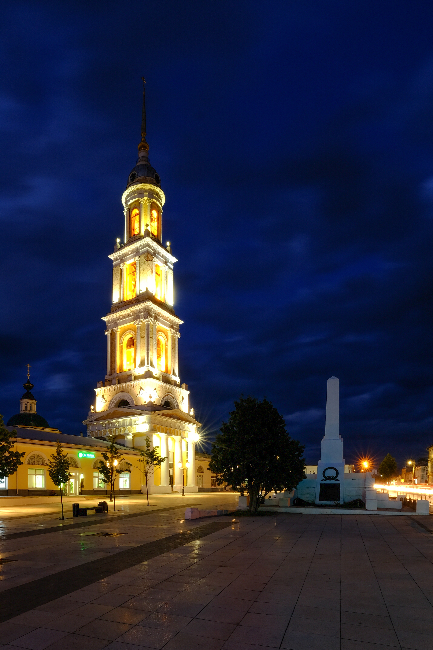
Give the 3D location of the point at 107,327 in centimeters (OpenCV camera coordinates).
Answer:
(-1832, 43, 7538)

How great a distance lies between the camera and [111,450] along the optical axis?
38.5m

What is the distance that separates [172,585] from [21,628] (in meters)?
3.47

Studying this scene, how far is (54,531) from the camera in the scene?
19391 millimetres

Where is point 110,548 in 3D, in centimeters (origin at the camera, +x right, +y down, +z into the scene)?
(-349, 739, 1477)

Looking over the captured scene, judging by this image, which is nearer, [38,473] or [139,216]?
[38,473]

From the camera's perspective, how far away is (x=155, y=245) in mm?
75625

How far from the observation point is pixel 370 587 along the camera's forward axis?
994 centimetres

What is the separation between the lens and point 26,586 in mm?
10195

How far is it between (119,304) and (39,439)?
34633 mm

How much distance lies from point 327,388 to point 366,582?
24.5 metres

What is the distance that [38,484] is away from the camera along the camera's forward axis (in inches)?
1626

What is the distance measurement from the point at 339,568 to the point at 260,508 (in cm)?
1837

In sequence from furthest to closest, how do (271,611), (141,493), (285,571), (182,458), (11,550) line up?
(182,458)
(141,493)
(11,550)
(285,571)
(271,611)

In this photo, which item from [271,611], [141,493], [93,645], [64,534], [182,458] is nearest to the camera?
[93,645]

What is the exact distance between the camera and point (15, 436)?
99.7ft

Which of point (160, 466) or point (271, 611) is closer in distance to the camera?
point (271, 611)

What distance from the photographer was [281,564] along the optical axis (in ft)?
40.5

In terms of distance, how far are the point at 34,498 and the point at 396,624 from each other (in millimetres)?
35227

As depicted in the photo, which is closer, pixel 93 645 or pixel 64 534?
pixel 93 645

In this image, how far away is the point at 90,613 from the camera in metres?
8.30

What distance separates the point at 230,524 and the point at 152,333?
167 feet

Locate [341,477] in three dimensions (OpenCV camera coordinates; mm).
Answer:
(8965, 10995, 32188)
